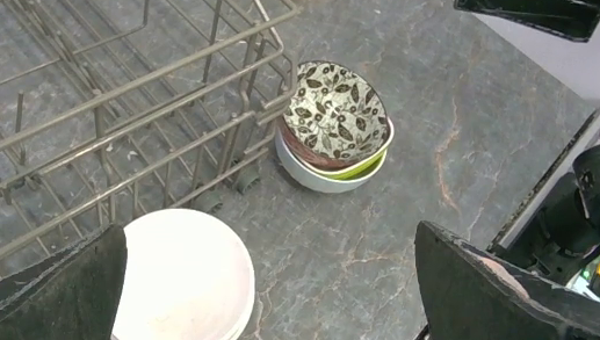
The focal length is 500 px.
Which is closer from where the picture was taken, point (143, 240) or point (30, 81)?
point (143, 240)

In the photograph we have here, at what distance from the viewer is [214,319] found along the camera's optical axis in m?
0.344

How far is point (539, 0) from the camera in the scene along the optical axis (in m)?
0.297

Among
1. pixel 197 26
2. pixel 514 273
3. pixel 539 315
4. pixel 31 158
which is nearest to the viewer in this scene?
pixel 539 315

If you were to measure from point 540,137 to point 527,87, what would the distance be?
0.308ft

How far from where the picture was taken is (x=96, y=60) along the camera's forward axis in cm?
56.6

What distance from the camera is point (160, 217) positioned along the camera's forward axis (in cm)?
37.2

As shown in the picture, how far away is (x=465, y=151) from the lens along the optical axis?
64.9 cm

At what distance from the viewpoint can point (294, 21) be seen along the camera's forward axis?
2.277 ft

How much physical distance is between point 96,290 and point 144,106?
459 mm

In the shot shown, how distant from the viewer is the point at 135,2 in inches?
24.91

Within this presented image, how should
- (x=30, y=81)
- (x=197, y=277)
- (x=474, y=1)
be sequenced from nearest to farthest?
1. (x=474, y=1)
2. (x=197, y=277)
3. (x=30, y=81)

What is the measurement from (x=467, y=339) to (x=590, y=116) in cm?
76.9

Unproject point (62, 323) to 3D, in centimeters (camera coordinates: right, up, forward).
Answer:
(-4.9, -3.2, 10.1)

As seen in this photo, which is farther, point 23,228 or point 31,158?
point 31,158

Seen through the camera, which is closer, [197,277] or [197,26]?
[197,277]

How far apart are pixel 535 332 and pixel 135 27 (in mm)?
615

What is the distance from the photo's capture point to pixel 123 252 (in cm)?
14.4

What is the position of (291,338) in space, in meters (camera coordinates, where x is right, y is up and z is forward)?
(-0.008, -0.154, 0.460)

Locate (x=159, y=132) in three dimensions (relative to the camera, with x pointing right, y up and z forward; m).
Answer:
(-0.153, 0.040, 0.537)

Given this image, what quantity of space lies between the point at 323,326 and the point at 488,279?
0.395 meters

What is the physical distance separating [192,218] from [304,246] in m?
0.166

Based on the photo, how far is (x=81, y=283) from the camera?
111mm
